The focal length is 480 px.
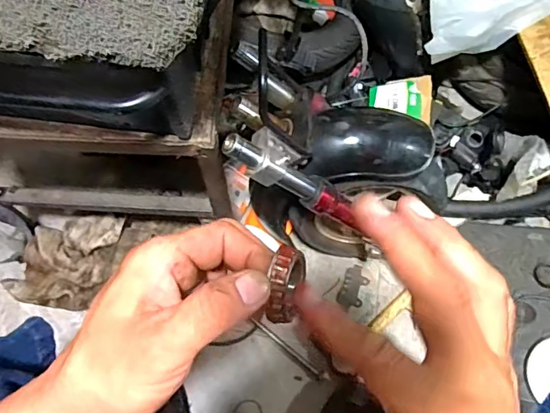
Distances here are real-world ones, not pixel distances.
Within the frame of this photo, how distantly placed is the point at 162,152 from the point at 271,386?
442 millimetres

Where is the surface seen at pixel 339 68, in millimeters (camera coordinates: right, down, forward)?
(129, -284, 965)

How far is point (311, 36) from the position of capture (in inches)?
34.77

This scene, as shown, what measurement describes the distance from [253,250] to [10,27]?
26.0 centimetres

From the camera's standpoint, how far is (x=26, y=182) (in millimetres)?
891

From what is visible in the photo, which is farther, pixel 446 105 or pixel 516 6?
pixel 446 105

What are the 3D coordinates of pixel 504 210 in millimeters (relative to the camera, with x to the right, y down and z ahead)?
(400, 3, 867)

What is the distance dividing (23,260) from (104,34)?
562 mm

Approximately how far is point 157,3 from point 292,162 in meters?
0.282

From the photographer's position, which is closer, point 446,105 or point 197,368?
point 197,368

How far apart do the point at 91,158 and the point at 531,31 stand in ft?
2.712

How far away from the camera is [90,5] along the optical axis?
13.97 inches

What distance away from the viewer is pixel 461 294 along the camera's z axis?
23.5cm

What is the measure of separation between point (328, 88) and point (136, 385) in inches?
32.13

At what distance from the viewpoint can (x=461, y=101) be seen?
0.999m

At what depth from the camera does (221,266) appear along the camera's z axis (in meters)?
0.285

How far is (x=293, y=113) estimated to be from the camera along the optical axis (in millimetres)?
652

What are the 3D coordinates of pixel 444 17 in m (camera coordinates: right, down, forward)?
(0.291, -0.329, 0.814)

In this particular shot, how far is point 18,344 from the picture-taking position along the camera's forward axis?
377mm

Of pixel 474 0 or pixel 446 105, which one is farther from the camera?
pixel 446 105

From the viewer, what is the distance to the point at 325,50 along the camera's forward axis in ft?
2.826
